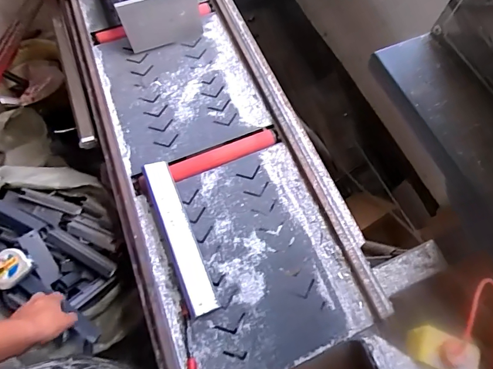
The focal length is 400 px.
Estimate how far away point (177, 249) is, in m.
0.753
